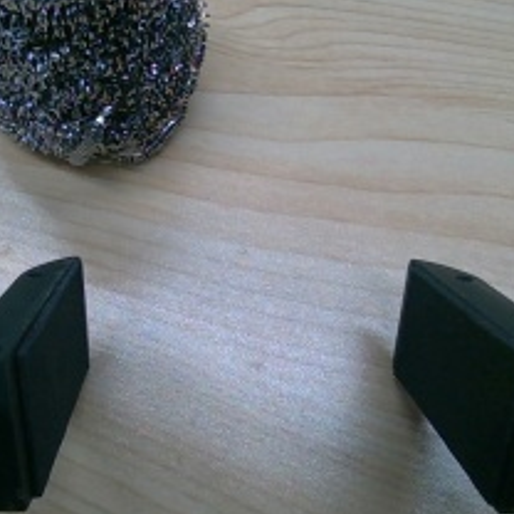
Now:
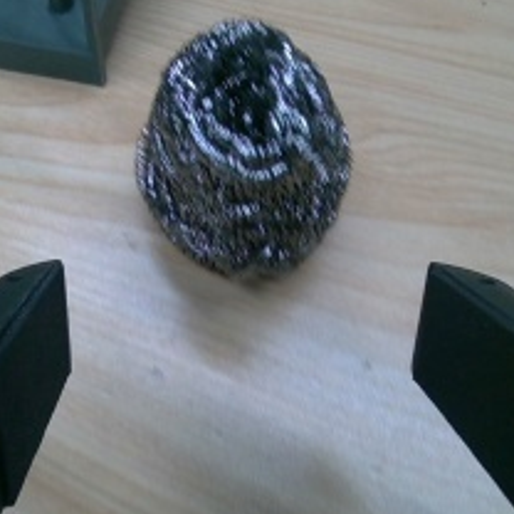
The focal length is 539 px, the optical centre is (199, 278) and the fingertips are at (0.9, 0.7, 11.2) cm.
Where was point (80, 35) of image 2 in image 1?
out of view
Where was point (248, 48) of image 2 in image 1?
out of view
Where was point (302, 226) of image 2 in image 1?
[140, 82]
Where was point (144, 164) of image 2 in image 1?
out of view
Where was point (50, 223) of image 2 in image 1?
out of view
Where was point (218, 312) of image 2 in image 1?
[66, 211]
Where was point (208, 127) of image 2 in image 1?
out of view
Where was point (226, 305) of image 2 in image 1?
[76, 202]
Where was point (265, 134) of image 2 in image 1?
out of view
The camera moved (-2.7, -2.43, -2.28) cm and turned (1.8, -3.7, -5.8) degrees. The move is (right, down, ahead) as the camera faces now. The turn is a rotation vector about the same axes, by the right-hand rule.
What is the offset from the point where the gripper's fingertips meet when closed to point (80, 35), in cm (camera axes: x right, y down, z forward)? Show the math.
Same point in image 1: out of view, so can't triangulate
Depth by eye ~ 19.0 cm
Right of the camera = (x - centre x) * depth / focal length = (80 - 199) * 19.0 / 539 = -4.2 cm
Down from the camera = (y - centre y) * depth / focal length = (35 - 278) * 19.0 / 539 = -8.6 cm
From the fingertips = (right, down, depth) - fingertips = (-4.2, -8.6, 19.0) - (0.9, 0.7, 11.2) = (-5.1, -9.3, 7.8) cm
Between the fingers? no
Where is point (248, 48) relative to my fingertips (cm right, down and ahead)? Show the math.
Same point in image 1: out of view, so can't triangulate
Depth by eye ~ 12.7 cm
Right of the camera = (x - centre x) * depth / focal length = (248 - 199) * 12.7 / 539 = 1.2 cm
Down from the camera = (y - centre y) * depth / focal length = (48 - 278) * 12.7 / 539 = -5.4 cm
From the fingertips = (right, down, depth) - fingertips = (1.2, -5.4, 12.7) - (0.9, 0.7, 11.2) = (0.3, -6.1, 1.5) cm
Between the fingers? no
